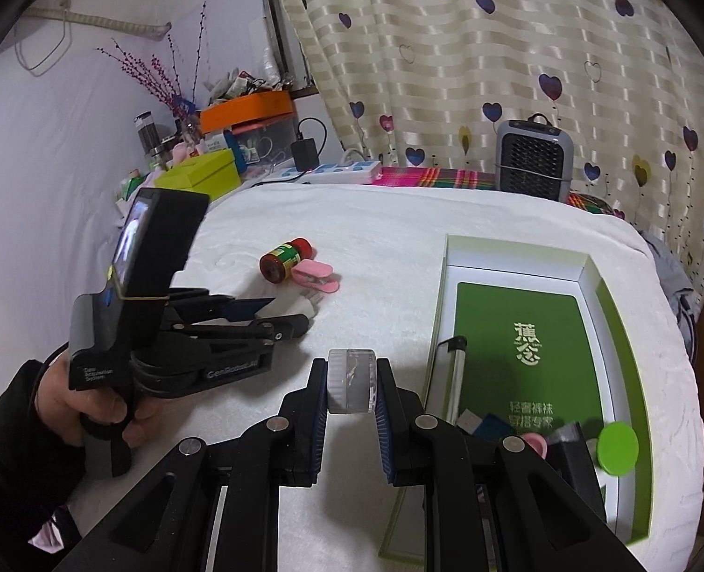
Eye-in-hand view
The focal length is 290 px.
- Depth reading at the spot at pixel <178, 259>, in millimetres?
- ~115 millimetres
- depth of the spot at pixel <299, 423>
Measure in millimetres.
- ~78 millimetres
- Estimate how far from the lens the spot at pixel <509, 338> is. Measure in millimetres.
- ~187 millimetres
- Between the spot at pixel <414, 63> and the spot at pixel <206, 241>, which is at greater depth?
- the spot at pixel <414, 63>
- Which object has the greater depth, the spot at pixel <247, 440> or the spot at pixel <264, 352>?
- the spot at pixel <264, 352>
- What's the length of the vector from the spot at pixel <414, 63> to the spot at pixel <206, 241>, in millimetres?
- ~582 millimetres
